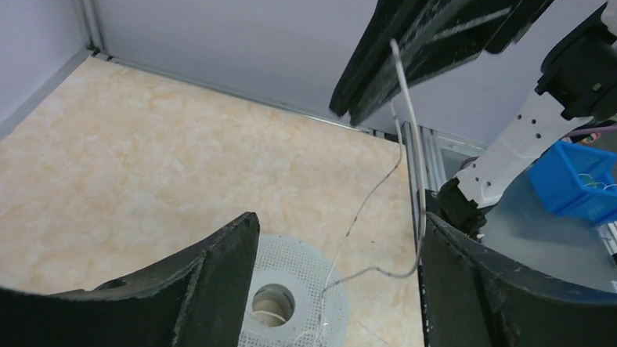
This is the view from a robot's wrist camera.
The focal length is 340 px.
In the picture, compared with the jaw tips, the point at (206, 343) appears lower.
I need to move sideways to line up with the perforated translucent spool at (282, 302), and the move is 7.7 centimeters left.
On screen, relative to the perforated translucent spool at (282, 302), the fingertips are higher.
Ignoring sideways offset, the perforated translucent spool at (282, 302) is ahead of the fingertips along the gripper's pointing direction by 8.8 centimeters.
